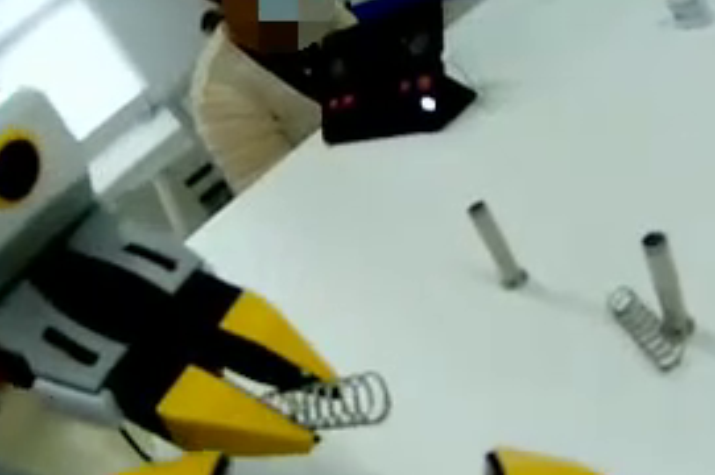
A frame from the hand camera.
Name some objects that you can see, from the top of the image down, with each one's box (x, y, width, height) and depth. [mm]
black laptop: [317, 0, 158, 145]; 640 mm
metal rod: [467, 201, 61, 89]; 314 mm
metal rod: [641, 232, 53, 108]; 215 mm

